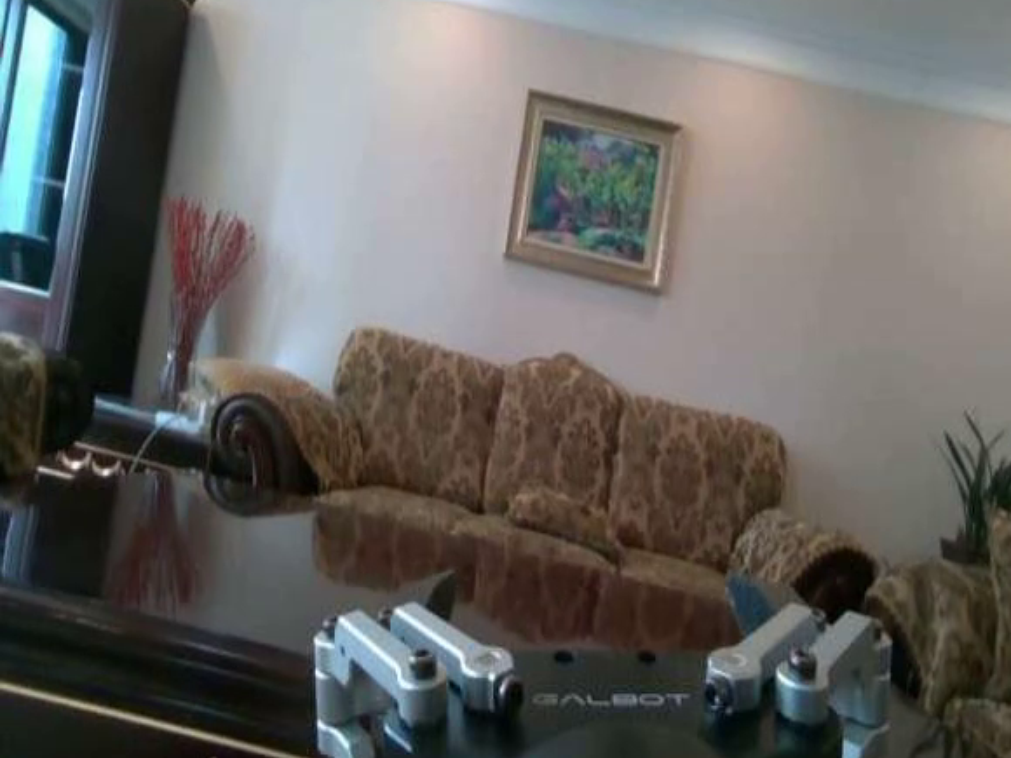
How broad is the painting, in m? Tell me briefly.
Roughly 0.77 m.

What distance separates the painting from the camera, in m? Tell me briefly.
2.88 m, roughly.

